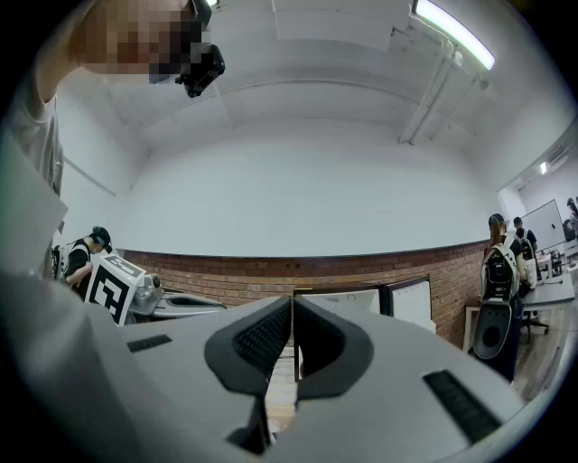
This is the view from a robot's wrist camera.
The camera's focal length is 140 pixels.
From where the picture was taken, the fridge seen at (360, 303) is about 26.8 inches away.
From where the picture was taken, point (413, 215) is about 36.4 inches away.
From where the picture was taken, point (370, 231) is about 36.0 inches away.
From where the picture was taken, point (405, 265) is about 36.3 inches away.
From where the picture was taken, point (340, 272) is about 37.9 inches away.
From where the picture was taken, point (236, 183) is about 44.5 inches away.
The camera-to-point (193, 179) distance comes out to 47.5 inches.
